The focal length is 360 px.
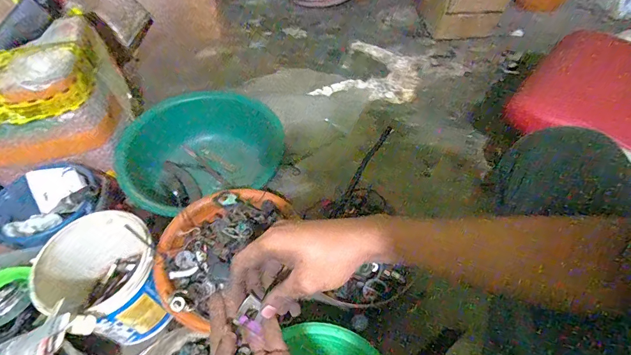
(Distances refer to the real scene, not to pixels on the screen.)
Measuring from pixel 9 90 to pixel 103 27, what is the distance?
17.37 inches

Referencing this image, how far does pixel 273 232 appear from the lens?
0.340 m

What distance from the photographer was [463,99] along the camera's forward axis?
1.047 meters

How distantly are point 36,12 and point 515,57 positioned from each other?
1197mm

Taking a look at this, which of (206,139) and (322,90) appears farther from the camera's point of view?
(322,90)

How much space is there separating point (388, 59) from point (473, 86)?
0.263 metres

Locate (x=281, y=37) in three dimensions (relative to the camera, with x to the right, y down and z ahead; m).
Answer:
(-0.109, -0.454, 1.167)

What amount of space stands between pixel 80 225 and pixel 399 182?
23.78 inches

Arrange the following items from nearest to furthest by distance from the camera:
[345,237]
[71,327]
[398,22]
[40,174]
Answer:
1. [345,237]
2. [71,327]
3. [40,174]
4. [398,22]

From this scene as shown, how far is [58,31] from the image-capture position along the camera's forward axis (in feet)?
2.338

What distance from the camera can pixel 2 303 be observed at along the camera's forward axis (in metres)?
0.646

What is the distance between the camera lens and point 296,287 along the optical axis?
0.337 meters

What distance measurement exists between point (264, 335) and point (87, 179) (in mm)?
576

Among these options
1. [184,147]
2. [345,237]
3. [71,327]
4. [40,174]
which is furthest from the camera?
[184,147]

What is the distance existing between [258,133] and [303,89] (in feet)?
0.920

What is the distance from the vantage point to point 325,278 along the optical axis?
338 mm

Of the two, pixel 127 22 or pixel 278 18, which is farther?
pixel 278 18

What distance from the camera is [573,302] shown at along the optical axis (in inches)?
12.80

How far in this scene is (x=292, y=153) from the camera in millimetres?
928

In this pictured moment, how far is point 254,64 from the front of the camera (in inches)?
47.25

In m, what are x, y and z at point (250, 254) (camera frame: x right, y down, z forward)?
(-0.063, 0.074, 0.343)

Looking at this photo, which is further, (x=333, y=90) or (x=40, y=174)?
(x=333, y=90)

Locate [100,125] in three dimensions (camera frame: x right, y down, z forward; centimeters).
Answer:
(-43.3, -10.5, 72.2)
